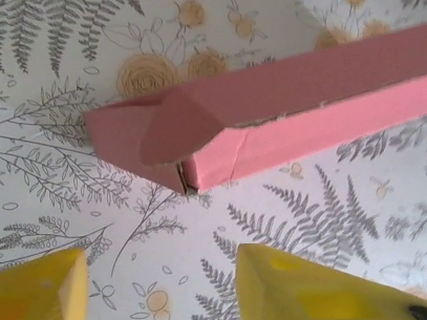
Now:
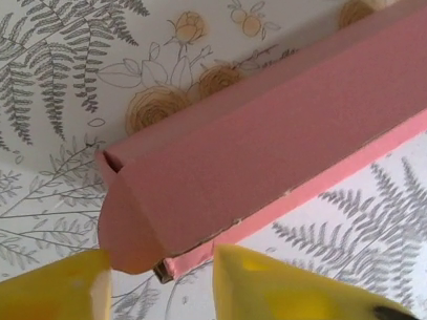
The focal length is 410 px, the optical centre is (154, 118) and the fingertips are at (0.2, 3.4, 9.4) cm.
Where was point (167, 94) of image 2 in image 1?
[159, 64]
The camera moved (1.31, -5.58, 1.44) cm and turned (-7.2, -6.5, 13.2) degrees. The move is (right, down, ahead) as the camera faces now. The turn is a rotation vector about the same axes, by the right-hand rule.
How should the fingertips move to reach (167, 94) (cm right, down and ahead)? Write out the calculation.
Same point in image 1: (159, 64)
Lens distortion: small
Corrected for the turn = (159, 64) rotated by (7.2, 6.5, -13.2) degrees = (187, 5)
Shift in y = 5 - 94 = -89 px
Pixels from centre = 5 - 118 = -113 px
Depth = (focal length * move down - pixels from centre * move ahead) / shift = (410 * (-5.58) - (-113) * 1.44) / (-89) = (-2287.8 - (-162.72)) / (-89) = -2125.08 / (-89) = 23.9 cm
Right of the camera = (x - centre x) * depth / focal length = (167 - 154) * 23.9 / 410 = 0.8 cm
Down from the camera = (y - centre y) * depth / focal length = (94 - 118) * 23.9 / 410 = -1.4 cm
From the fingertips = (right, down, depth) - fingertips = (0.8, -1.4, 23.9) - (0.2, 3.4, 9.4) = (0.6, -4.8, 14.5) cm
If I closed now, would that point be between the fingertips? no
